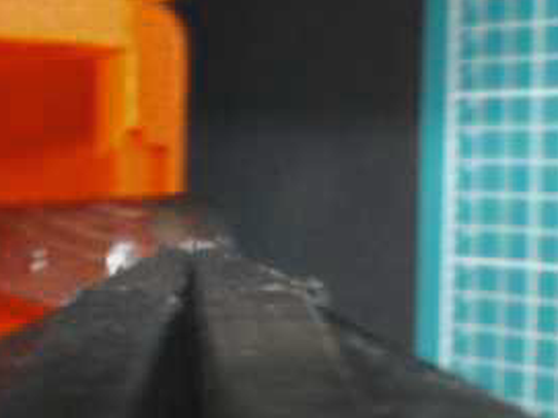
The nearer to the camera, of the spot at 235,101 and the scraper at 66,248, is the scraper at 66,248.
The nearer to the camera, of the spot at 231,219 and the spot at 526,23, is the spot at 526,23.
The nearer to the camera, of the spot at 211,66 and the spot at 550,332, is the spot at 550,332.
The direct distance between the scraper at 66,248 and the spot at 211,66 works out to 0.239 meters.
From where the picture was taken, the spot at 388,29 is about 0.421 meters away.
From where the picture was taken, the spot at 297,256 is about 0.447 meters away.
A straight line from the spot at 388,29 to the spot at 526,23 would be 0.052 meters long.
